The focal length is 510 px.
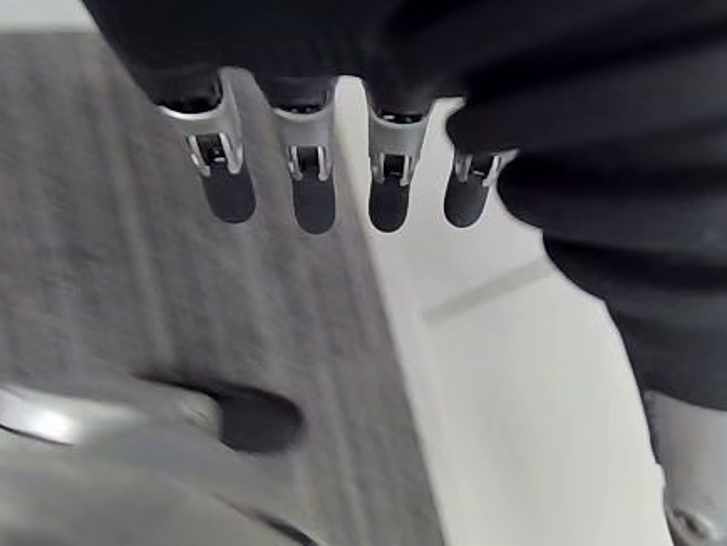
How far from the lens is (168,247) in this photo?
1.978 feet

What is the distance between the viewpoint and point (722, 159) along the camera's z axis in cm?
5.5

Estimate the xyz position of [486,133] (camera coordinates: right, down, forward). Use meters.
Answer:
(0.017, -0.020, 0.070)

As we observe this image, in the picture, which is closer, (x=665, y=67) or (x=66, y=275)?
(x=665, y=67)

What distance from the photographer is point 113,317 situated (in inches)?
22.70

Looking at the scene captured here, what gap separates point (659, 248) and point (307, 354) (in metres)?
0.578

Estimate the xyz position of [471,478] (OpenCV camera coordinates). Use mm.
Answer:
(124, 234, 567)

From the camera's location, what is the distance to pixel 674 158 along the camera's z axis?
5.8 centimetres

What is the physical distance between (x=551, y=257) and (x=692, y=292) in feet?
0.073

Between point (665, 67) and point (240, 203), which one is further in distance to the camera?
point (240, 203)

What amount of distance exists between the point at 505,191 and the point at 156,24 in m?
0.058

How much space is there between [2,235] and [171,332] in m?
0.183

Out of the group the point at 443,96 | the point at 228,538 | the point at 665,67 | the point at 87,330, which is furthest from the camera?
the point at 87,330

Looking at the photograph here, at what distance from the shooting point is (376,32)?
0.069 metres

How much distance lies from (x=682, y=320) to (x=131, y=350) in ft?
1.919

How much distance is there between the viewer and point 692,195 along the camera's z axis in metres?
0.058

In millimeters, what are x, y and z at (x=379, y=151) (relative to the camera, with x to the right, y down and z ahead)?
(5, -37, 158)

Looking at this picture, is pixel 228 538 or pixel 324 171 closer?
pixel 324 171

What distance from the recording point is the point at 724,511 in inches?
3.27

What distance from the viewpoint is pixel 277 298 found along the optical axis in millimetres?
624

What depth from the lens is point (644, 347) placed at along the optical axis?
0.256 ft

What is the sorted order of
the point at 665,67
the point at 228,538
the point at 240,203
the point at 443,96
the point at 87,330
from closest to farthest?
the point at 665,67, the point at 443,96, the point at 240,203, the point at 228,538, the point at 87,330

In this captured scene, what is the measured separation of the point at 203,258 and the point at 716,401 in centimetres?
58.5
